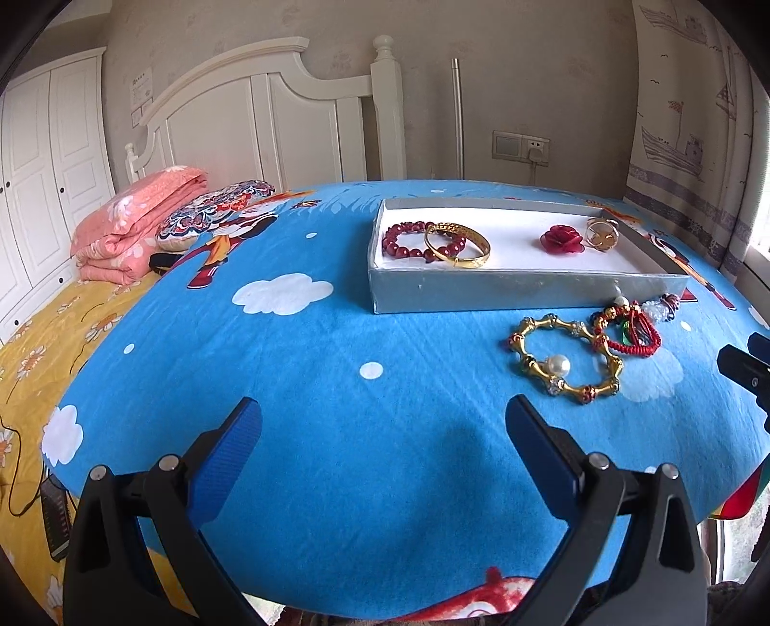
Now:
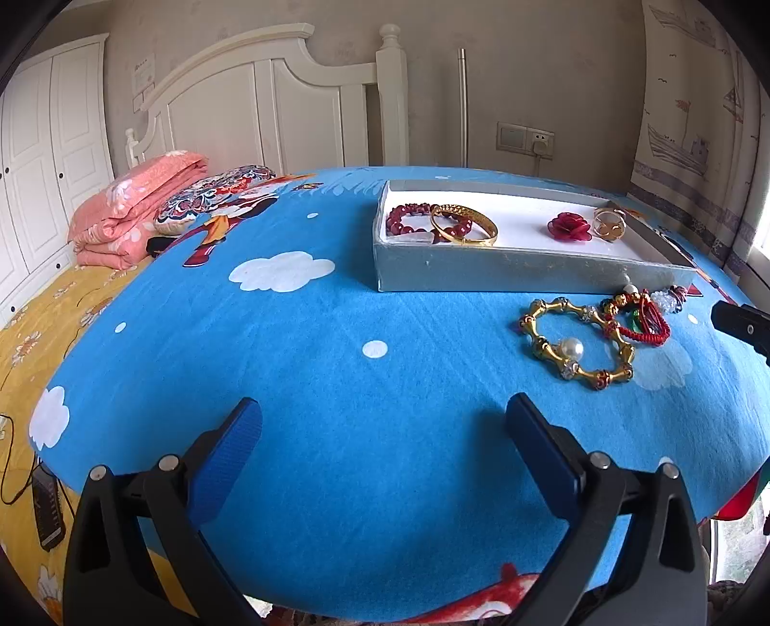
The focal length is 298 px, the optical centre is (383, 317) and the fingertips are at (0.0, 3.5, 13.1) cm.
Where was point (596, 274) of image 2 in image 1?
[586, 288]
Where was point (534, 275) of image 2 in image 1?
[525, 292]
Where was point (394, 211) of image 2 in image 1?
[390, 231]
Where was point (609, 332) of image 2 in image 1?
[597, 346]
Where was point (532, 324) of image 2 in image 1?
[521, 342]
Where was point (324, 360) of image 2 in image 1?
[324, 382]
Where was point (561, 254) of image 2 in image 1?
[551, 271]
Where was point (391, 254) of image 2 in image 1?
[385, 279]
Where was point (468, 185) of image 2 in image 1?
[462, 201]
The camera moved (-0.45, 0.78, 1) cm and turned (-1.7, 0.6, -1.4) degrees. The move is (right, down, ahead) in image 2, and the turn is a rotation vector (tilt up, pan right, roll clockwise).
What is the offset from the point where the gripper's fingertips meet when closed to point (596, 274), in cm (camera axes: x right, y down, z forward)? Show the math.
Match in image 1: (586, 288)
Lens distortion: too large to triangulate
Estimated depth ≈ 16.5 cm
Right of the camera ≈ 14.6 cm
Down from the camera ≈ -2.9 cm
Offset = (right, down, depth) − fingertips = (14.6, -2.9, 16.5) − (0.0, 3.5, 13.1) = (14.6, -6.4, 3.4) cm
Is that point where the fingertips would close? no
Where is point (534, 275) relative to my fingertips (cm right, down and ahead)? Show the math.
Match in image 1: (525, 292)
Lens distortion: too large to triangulate
Estimated depth ≈ 17.1 cm
Right of the camera ≈ 9.6 cm
Down from the camera ≈ -2.6 cm
Offset = (right, down, depth) − fingertips = (9.6, -2.6, 17.1) − (0.0, 3.5, 13.1) = (9.6, -6.1, 4.0) cm
Is that point where the fingertips would close? no
